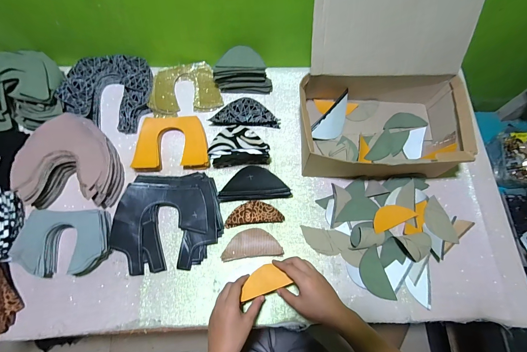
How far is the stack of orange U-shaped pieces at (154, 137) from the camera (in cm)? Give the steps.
Endpoints: (131, 163), (209, 162)
Actual span ≈ 17.5 cm
Span in pixels = √((209 − 131)² + (163 − 162)²) = 78 px
Focal length ≈ 260 px
Distance from the camera = focal length × actual span ÷ span in pixels = 260 × 17.5 ÷ 78 = 58.3 cm
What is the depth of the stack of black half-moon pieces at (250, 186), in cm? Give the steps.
Endpoints: (218, 194), (291, 190)
Actual span ≈ 15.7 cm
Span in pixels = √((291 − 218)² + (194 − 190)²) = 73 px
Distance from the camera = focal length × actual span ÷ span in pixels = 260 × 15.7 ÷ 73 = 55.9 cm
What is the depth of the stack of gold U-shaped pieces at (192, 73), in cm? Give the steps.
Endpoints: (148, 101), (223, 101)
Actual span ≈ 18.1 cm
Span in pixels = 223 − 148 = 75 px
Distance from the camera = focal length × actual span ÷ span in pixels = 260 × 18.1 ÷ 75 = 62.7 cm
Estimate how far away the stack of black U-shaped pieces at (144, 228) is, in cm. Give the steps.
Endpoints: (111, 227), (223, 226)
Actual span ≈ 22.8 cm
Span in pixels = √((223 − 111)² + (227 − 226)²) = 112 px
Distance from the camera = focal length × actual span ÷ span in pixels = 260 × 22.8 ÷ 112 = 52.9 cm
